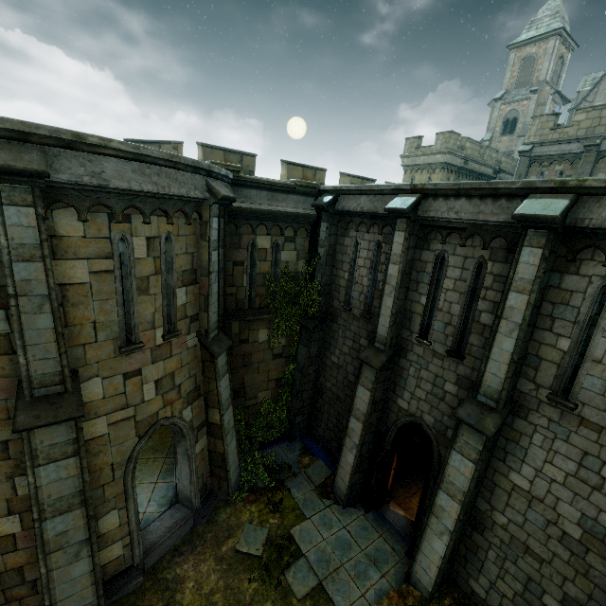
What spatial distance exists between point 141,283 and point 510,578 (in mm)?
10751

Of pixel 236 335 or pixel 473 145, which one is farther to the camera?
pixel 473 145

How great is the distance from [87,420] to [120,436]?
87 centimetres

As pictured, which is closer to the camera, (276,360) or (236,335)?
(236,335)

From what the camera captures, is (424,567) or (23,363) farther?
(424,567)

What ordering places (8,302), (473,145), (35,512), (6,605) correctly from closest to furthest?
(8,302)
(35,512)
(6,605)
(473,145)

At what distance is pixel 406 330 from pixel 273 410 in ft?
22.0

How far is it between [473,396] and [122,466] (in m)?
8.52

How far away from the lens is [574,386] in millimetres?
5992

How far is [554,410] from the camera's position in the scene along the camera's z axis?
6.26m

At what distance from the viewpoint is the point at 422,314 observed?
338 inches

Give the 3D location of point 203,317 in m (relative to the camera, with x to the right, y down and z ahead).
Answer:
(-2.85, 0.42, 8.66)

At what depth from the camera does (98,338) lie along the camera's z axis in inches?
251

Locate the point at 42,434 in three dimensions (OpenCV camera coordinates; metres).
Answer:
(-4.93, 2.48, 5.73)

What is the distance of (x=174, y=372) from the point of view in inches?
316

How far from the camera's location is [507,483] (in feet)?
22.9

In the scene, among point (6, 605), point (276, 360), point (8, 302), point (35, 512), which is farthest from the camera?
point (276, 360)

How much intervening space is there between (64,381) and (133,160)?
14.6 feet

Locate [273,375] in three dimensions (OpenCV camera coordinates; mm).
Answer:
(-1210, 2940, 12297)

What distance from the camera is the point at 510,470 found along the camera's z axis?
6.93 m

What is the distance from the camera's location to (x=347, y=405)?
36.8 feet

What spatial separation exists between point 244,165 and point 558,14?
47.0 metres

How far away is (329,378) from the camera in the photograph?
39.4 ft
